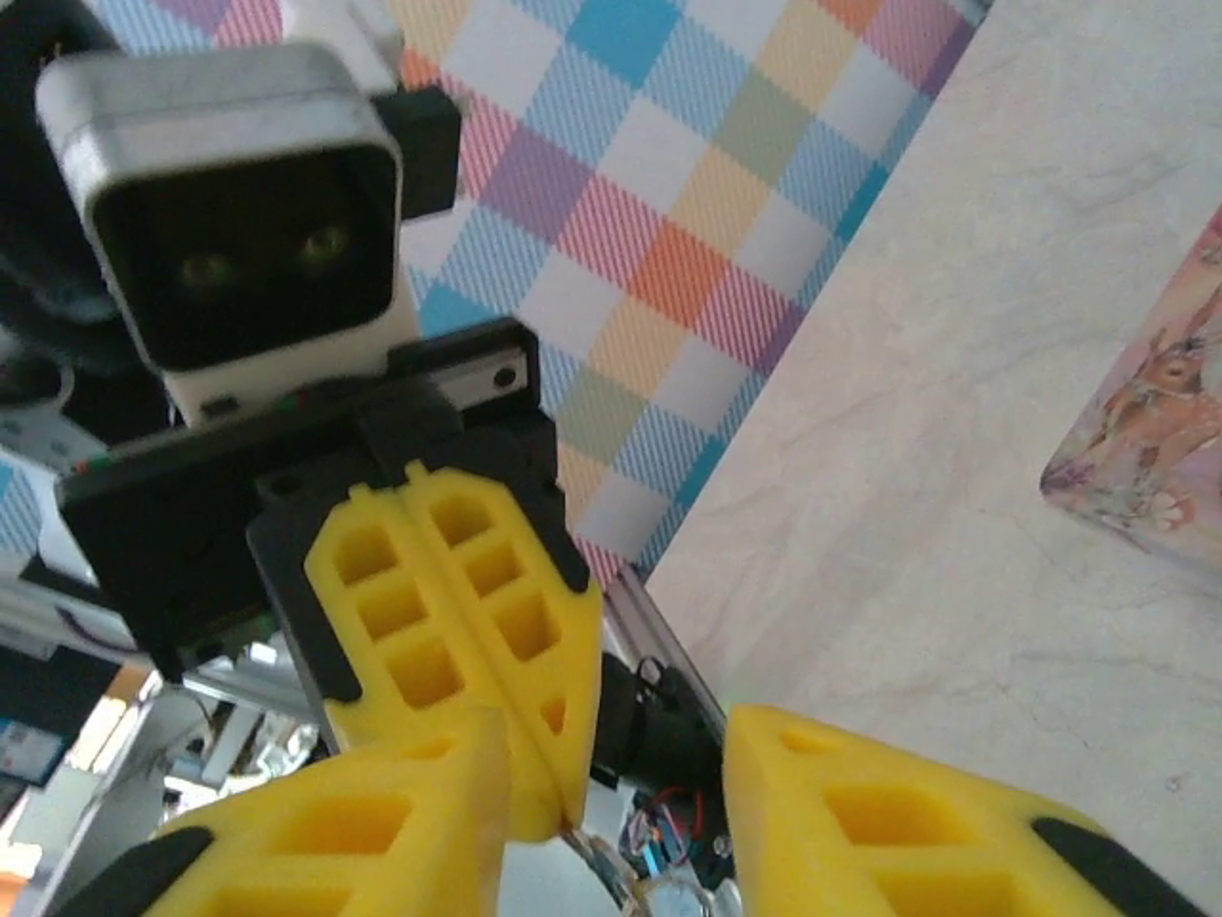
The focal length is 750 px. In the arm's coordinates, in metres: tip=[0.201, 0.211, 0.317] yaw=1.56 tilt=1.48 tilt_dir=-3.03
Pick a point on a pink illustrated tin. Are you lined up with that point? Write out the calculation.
Pink illustrated tin: at (1146, 440)
Going straight down, the gripper lands: right of the image
Offset right in the image ~ 0.055 m (measured parallel to the ground, though from here the point appears left of the landing spot)
Offset up in the image ~ 0.188 m
Image right, in the arm's axes = (cos(yaw), sin(yaw)) = (cos(1.56), sin(1.56)) = (0.011, 1.000)
Image up, in the arm's axes = (-sin(yaw), cos(yaw)) = (-1.000, 0.011)
Move = offset right * image right + offset up * image up = 0.055 * (0.011, 1.000) + 0.188 * (-1.000, 0.011) = (-0.187, 0.057) m
Goal = tip + move = (0.201, 0.211) + (-0.187, 0.057) = (0.014, 0.268) m
Length of the move = sqrt((-0.187)**2 + 0.057**2) = 0.195 m
Lined up (within 0.02 m)? 0.195 >= 0.02, so no
